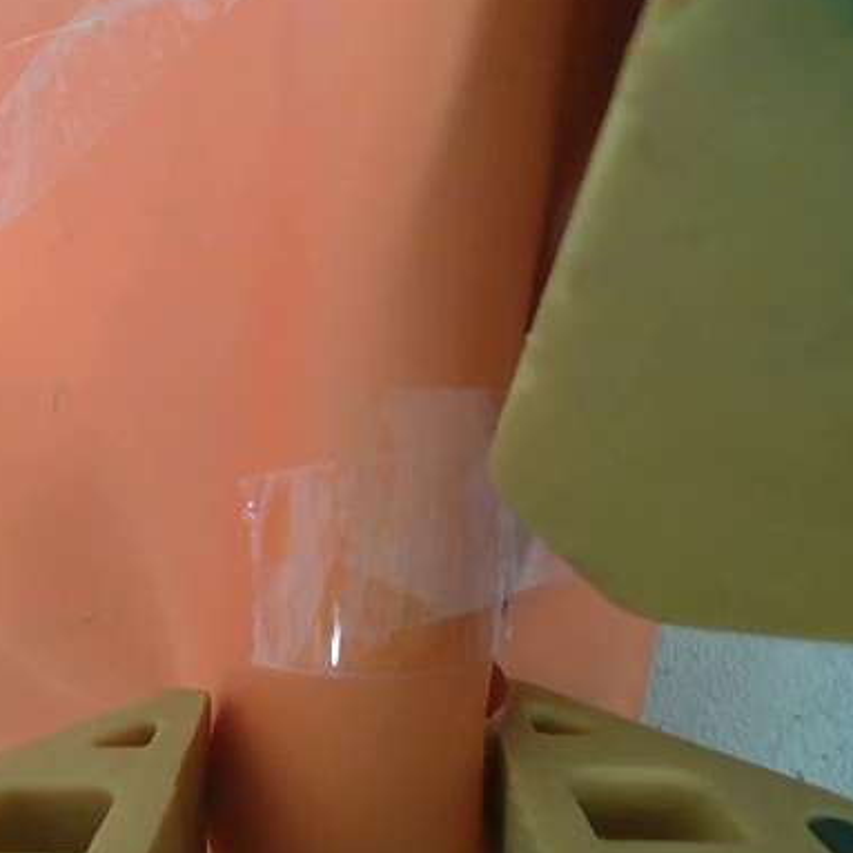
To set a sponge in the same half of the image as the part of the paper located at (30,435), should the robot put it in the right or left half?
a. left
b. right
a.

Of the two sideways gaps around the paper located at (30,435), is the gap to the left border the smaller one?
a. yes
b. no
a.

